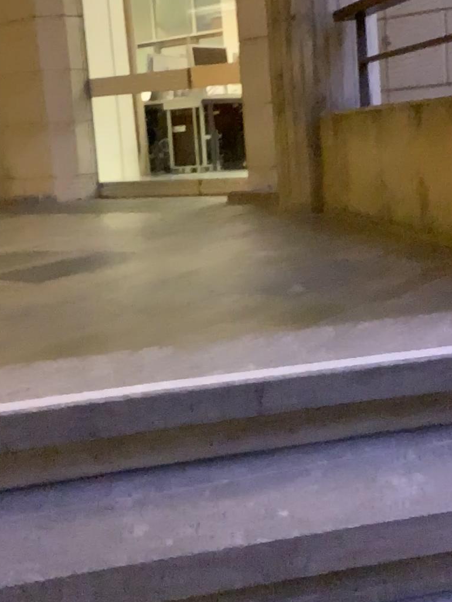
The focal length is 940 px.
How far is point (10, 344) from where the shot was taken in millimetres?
2127

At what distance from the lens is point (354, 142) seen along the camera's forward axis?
12.9 ft

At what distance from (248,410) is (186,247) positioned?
6.01ft

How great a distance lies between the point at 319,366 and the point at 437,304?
22.5 inches

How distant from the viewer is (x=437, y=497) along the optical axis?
153cm

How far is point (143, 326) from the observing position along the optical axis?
2212mm

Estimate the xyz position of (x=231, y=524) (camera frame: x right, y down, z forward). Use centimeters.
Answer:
(1, 35, 149)

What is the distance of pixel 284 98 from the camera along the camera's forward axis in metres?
4.52

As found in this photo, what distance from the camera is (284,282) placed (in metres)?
2.68

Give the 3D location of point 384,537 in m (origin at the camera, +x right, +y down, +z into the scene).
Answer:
(0.25, 0.36, 1.48)

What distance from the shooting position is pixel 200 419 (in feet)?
5.71

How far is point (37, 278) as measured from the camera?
3071mm

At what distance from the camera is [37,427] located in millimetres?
1670

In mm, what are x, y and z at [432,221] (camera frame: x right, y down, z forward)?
(712, -273, 3206)
